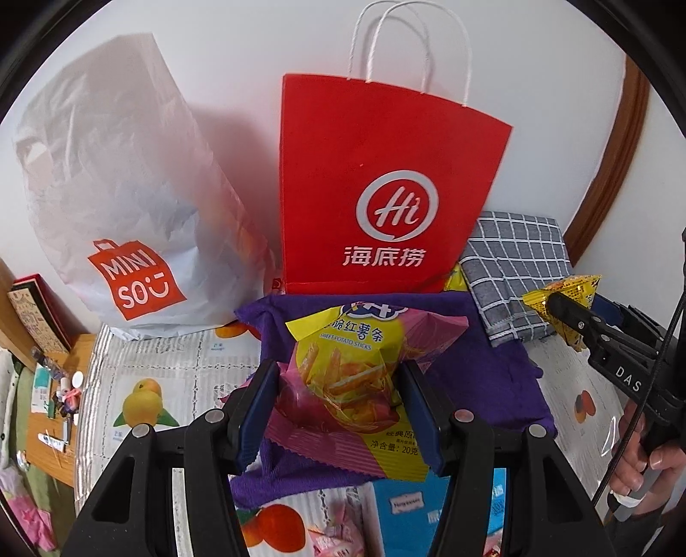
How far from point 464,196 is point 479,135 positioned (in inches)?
2.77

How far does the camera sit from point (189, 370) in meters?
0.26

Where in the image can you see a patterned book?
(31, 312)

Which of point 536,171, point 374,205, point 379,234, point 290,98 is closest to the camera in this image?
point 290,98

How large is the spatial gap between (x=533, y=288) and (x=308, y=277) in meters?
0.37

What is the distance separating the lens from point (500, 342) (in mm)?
299

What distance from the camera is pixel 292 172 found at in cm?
20.0

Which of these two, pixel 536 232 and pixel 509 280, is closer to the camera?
pixel 509 280

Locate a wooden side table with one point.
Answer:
(63, 464)

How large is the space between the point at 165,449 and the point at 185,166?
19.0 cm

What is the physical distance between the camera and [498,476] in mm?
162

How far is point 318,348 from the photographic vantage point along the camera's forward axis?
3.99 inches

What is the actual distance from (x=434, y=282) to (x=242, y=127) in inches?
12.40

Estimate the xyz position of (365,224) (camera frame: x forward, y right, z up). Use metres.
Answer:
(0.254, 0.027, 0.073)

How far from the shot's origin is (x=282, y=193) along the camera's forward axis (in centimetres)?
21.4

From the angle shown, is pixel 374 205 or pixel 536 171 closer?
pixel 374 205

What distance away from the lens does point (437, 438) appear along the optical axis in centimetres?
6.4

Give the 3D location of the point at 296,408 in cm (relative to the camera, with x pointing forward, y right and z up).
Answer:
(10.3, -1.7, -4.6)

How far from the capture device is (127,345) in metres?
0.26
